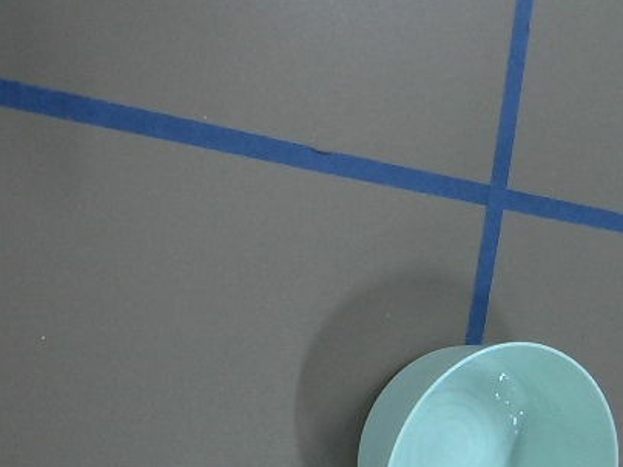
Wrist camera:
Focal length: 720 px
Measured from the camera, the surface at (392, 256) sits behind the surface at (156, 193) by 1.8 inches.
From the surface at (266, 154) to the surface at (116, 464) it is 5.4 inches.
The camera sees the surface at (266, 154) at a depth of 11.7 inches.
